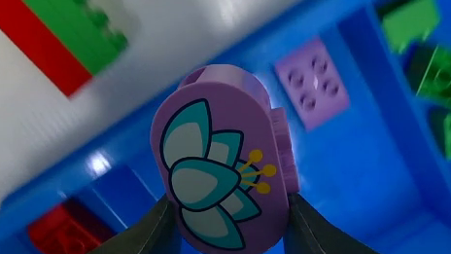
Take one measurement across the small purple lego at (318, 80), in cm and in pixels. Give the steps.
Actual span ≈ 3.2 cm
Edge pixels: (288, 97), (336, 71)
Span in pixels = √((336 - 288)² + (97 - 71)²) = 55 px
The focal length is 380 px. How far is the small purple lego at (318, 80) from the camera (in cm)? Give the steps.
Depth = focal length × actual span / span in pixels = 380 × 3.2 / 55 = 22.1 cm
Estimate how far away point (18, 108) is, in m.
0.237
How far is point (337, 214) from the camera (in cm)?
28.4
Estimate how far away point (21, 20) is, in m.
0.194
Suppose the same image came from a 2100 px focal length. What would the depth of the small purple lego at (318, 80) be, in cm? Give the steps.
Depth = focal length × actual span / span in pixels = 2100 × 3.2 / 55 = 122.2 cm
